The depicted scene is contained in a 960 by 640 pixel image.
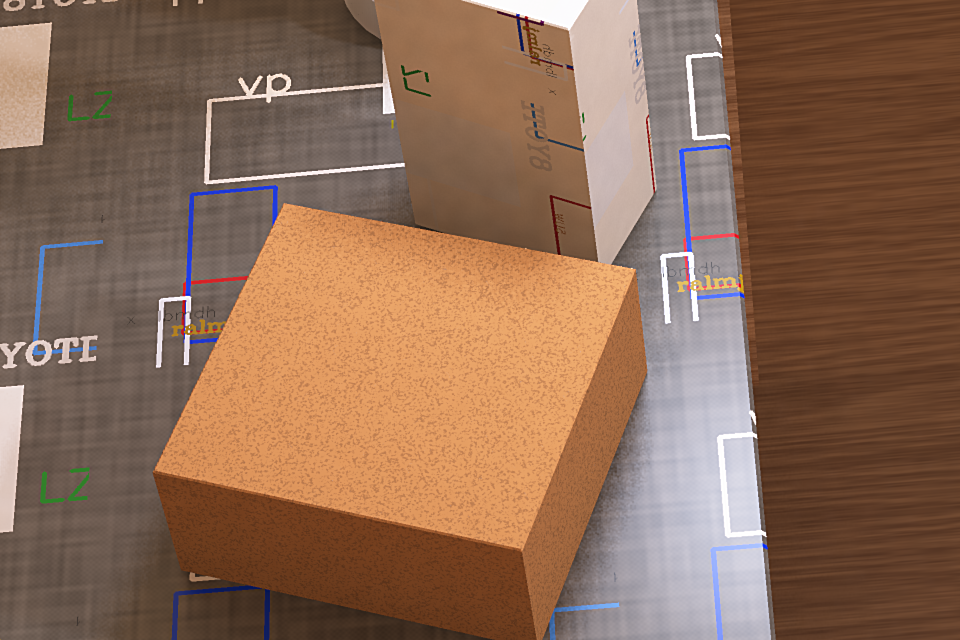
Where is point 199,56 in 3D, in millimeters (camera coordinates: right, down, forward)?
(-142, -133, 1810)

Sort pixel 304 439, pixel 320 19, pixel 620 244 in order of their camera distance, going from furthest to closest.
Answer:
pixel 320 19 → pixel 620 244 → pixel 304 439

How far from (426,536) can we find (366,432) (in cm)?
6.1

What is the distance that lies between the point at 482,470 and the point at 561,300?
98 millimetres

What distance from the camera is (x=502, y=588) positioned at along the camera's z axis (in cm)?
152.6

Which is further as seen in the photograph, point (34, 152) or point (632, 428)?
point (34, 152)

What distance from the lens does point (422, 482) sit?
1.528 meters

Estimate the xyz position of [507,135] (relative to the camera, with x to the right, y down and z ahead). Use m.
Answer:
(0.013, -0.084, 1.634)

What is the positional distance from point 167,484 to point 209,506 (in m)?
0.021

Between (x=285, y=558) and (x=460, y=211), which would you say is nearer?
(x=285, y=558)

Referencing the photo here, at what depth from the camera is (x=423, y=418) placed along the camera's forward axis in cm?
155.0

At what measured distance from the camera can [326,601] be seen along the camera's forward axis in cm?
158.2

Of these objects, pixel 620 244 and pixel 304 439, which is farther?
pixel 620 244

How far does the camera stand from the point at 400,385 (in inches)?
61.55

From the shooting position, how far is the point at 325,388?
5.140 ft

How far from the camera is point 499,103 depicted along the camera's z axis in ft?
5.311

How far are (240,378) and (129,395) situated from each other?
0.113 m

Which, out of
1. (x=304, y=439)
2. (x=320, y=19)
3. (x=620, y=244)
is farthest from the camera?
(x=320, y=19)

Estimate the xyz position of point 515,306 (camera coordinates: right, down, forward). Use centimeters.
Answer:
(1.6, -0.6, 158.5)

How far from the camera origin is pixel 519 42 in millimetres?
1579

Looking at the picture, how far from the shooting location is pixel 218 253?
172.3cm

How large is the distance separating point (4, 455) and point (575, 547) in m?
0.275

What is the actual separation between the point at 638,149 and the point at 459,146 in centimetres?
8.7
